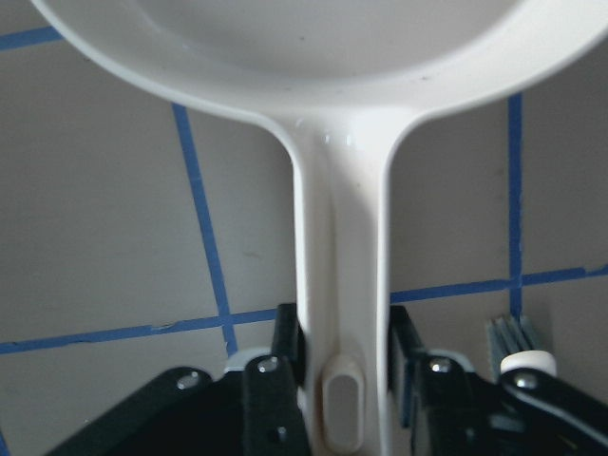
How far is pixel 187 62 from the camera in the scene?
0.590 feet

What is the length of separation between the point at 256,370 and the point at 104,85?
0.936 feet

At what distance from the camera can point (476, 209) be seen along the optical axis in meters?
0.333

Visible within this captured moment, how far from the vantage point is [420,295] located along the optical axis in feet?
1.142

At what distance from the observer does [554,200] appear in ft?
1.084

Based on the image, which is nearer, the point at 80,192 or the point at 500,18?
the point at 500,18

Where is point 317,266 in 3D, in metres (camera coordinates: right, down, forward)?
(0.003, 0.013, 0.146)

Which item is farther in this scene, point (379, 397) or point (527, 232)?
point (527, 232)

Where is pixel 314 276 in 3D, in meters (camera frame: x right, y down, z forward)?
(0.002, 0.017, 0.145)

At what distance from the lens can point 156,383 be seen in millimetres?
99

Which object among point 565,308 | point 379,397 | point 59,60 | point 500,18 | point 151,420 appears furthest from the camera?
point 565,308

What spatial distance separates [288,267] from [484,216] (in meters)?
0.155

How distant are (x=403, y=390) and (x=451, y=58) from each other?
13.8 centimetres

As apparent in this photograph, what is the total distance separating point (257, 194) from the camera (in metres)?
0.331

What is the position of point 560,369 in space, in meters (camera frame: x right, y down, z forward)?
(0.207, 0.117, 0.360)

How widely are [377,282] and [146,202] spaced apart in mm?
240

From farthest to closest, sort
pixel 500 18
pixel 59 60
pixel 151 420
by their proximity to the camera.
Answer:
pixel 59 60 > pixel 500 18 > pixel 151 420

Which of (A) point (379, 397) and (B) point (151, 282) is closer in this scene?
(A) point (379, 397)

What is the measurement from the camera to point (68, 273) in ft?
1.137

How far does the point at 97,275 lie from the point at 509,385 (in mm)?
326

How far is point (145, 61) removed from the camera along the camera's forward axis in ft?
0.525

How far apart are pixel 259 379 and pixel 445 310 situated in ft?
0.922

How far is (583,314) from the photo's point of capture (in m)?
0.349
